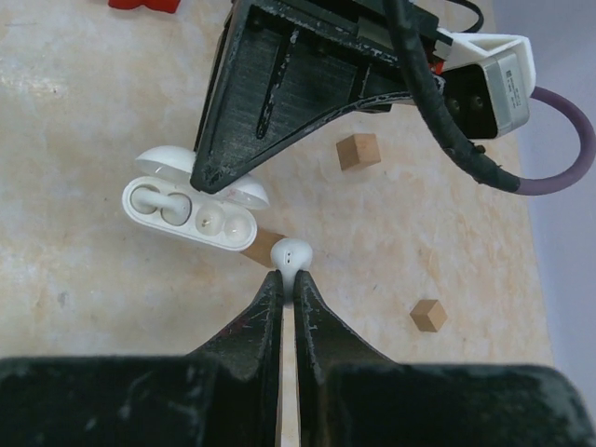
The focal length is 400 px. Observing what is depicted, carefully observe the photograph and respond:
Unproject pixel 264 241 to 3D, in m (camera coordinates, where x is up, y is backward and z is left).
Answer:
(-0.015, -0.340, 0.028)

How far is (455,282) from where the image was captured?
0.496 metres

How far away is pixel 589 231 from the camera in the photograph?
57.3 cm

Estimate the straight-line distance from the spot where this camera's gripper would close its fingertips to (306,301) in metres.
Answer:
0.037

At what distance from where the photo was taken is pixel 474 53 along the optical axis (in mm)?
188

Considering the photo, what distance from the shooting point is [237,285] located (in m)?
0.338

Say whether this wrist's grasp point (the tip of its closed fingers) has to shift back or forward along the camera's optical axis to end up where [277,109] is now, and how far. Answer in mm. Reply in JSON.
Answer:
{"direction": "forward", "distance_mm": 30}

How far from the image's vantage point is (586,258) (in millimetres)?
577

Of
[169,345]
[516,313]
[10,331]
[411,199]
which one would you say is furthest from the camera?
[516,313]

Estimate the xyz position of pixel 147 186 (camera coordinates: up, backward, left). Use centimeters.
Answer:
(1.7, -18.7, 7.0)

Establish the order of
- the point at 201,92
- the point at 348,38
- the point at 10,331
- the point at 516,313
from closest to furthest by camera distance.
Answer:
the point at 348,38 → the point at 10,331 → the point at 201,92 → the point at 516,313

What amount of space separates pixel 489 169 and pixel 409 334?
0.327 m

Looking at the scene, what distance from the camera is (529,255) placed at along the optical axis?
23.74 inches

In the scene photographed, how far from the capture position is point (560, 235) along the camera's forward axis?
60.6 cm

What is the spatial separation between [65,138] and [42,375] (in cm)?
29.8

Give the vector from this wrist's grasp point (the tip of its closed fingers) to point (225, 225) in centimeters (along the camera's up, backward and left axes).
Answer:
(2.0, -5.0, 3.3)

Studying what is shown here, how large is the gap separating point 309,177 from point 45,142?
221 millimetres

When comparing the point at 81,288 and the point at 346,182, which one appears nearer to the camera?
the point at 81,288

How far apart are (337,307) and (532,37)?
559 mm

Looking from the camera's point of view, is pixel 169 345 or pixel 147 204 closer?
pixel 147 204

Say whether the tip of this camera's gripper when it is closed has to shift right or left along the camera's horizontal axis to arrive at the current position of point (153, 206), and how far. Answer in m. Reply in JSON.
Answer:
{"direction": "left", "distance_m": 0.065}

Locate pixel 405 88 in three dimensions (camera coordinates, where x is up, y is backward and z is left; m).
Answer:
(0.062, -0.186, -0.050)

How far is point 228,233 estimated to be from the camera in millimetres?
200

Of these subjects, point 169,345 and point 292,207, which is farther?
point 292,207

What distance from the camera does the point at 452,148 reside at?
14.1 centimetres

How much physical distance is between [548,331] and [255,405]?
691 millimetres

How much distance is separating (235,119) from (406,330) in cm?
34.0
